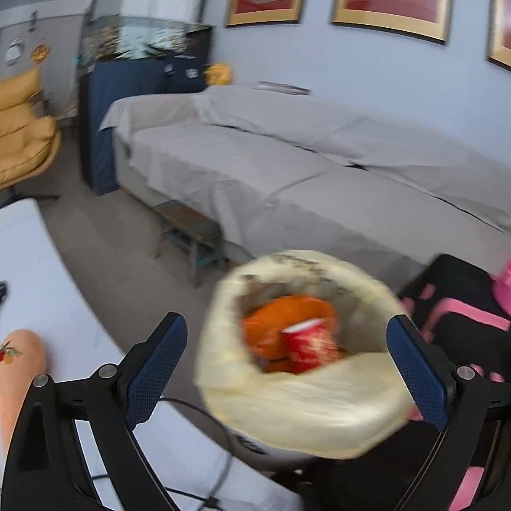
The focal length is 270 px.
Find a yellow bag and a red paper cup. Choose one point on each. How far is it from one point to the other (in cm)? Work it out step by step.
Yellow bag: pixel (298, 385), depth: about 18.9 cm
Red paper cup: pixel (307, 344), depth: about 28.5 cm
Difference in the image plane: about 1.4 cm
Depth difference = 28.5 - 18.9 = 9.6 cm
Straight-line distance = sqrt(difference in the image plane^2 + depth difference^2) = sqrt(1.4^2 + 9.6^2) = 9.7 cm
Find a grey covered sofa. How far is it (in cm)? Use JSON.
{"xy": [329, 164], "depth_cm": 114.9}
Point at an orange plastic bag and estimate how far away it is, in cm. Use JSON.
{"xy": [281, 325], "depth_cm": 30.5}
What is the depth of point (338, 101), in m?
1.388
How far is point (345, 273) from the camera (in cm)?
34.7
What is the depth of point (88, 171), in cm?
142.9
